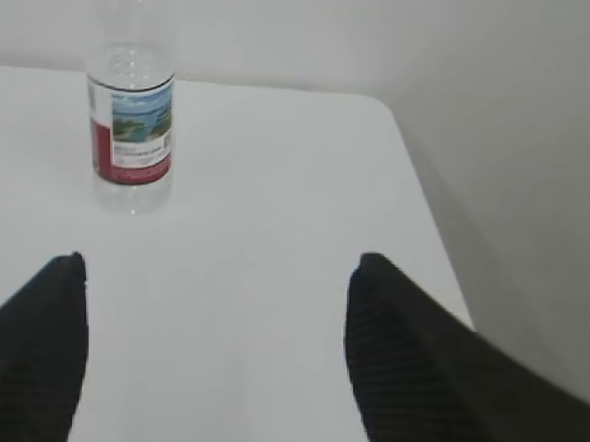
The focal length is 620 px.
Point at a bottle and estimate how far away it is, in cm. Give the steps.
Location: (131, 69)
Edges: (87, 70), (172, 70)
Span in the image = 172 − 87 = 85 px
True span ≈ 5.9 cm
Distance from the camera = focal length × true span ÷ span in the image = 620 × 5.9 ÷ 85 = 43.0 cm
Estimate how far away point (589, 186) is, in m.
0.771
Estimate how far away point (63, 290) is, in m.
0.105
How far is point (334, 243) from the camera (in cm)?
49.4
